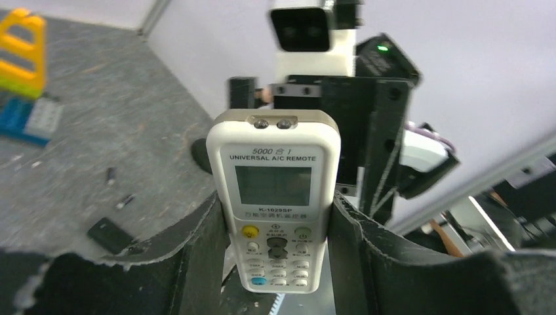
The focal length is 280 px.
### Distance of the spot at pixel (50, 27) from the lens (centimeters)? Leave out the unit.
63

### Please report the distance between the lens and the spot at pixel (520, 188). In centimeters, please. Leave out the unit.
85

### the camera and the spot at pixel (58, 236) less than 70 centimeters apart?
Yes.

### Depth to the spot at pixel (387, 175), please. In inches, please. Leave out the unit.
7

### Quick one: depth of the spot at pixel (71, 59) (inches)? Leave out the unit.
24

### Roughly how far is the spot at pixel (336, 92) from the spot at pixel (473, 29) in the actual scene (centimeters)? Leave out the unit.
69

